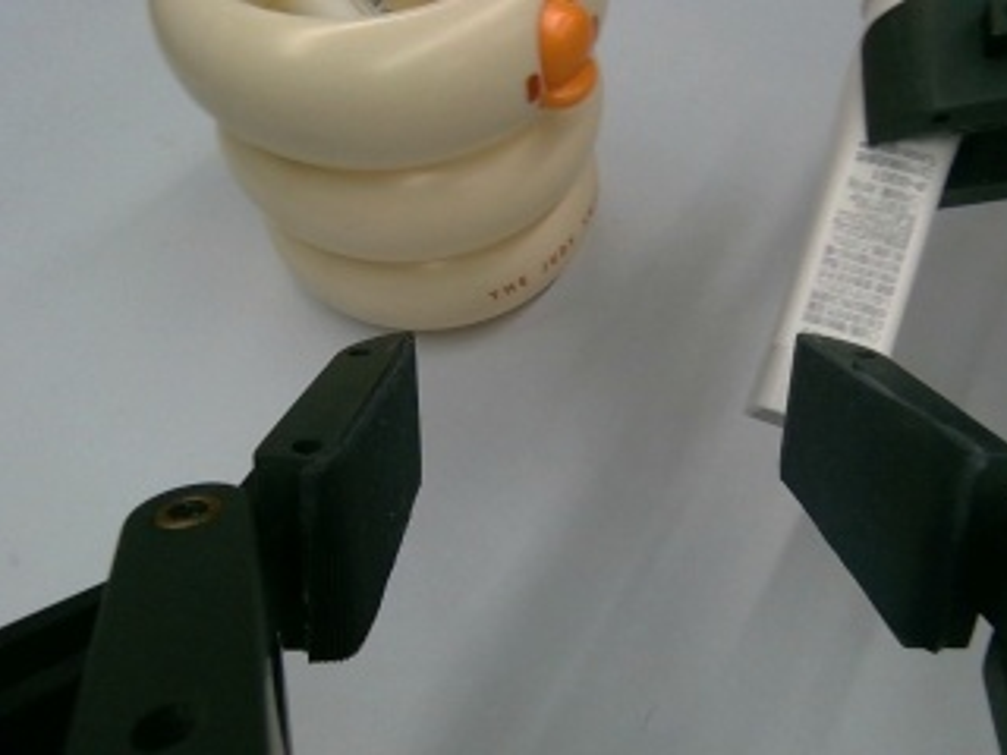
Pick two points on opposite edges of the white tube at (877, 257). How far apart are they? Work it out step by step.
Physical span ~ 1.9 cm
Edges: (809, 237), (918, 269)
Span in pixels = sqrt((918 - 809)**2 + (269 - 237)**2) = 114 px
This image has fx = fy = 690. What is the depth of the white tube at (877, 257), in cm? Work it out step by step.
Depth = focal length * physical span / span in pixels = 690 * 1.9 / 114 = 11.5 cm
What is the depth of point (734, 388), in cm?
20.0
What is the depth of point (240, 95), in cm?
13.5
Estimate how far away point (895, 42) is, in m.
0.114
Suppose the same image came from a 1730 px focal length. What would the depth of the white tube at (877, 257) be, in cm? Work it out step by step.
Depth = focal length * physical span / span in pixels = 1730 * 1.9 / 114 = 28.8 cm
